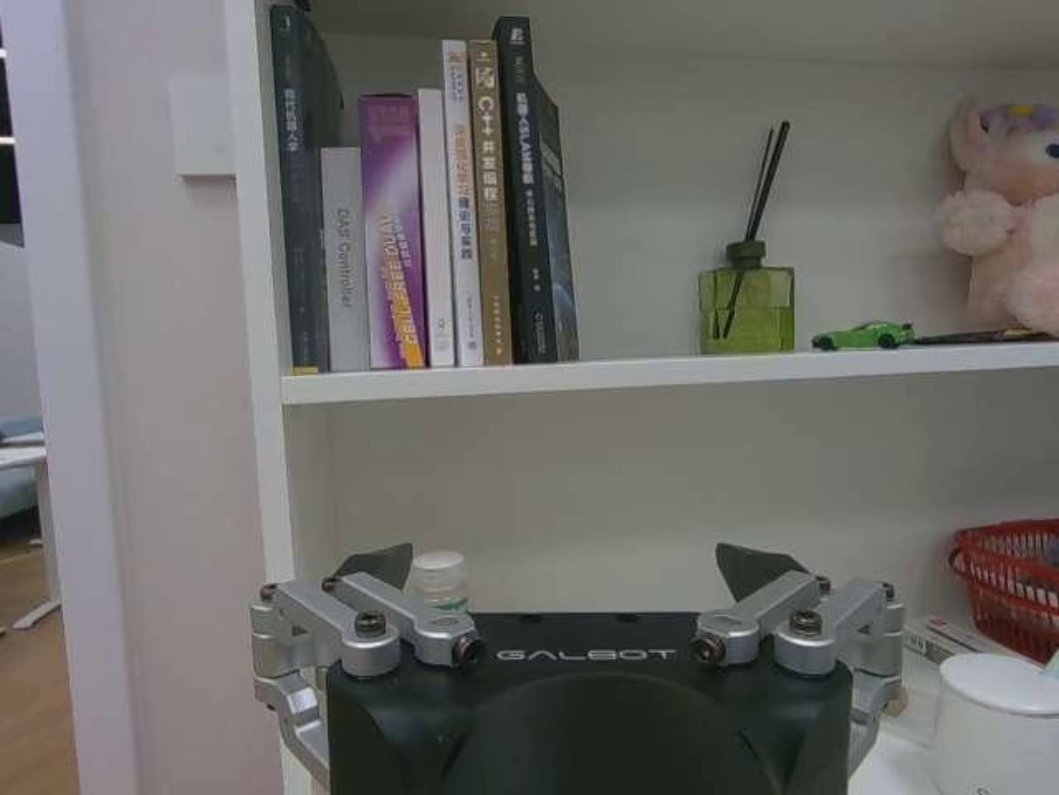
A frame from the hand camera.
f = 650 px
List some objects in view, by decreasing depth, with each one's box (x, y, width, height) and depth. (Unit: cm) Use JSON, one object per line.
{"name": "white box", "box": [903, 616, 116, 48], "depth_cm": 71.6}
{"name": "red plastic basket", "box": [950, 520, 109, 142], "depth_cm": 69.9}
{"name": "green glass diffuser bottle", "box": [698, 240, 96, 114], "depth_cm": 68.8}
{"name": "pink plush toy", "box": [938, 101, 121, 235], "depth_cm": 67.1}
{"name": "white box", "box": [169, 75, 66, 102], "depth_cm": 61.4}
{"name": "black book", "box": [536, 81, 43, 280], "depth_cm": 58.3}
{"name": "green toy car", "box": [811, 321, 104, 30], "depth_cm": 50.8}
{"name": "black book", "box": [493, 17, 65, 346], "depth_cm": 49.0}
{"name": "white book", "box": [321, 147, 48, 224], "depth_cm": 48.7}
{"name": "white book", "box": [417, 89, 38, 279], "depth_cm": 48.3}
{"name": "white book", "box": [442, 40, 41, 326], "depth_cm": 48.3}
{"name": "purple book", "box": [359, 94, 68, 275], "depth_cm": 47.9}
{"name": "brown book", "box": [468, 40, 45, 326], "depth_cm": 46.7}
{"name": "black book", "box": [270, 5, 73, 369], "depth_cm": 46.6}
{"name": "white mug", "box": [933, 654, 126, 141], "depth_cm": 45.6}

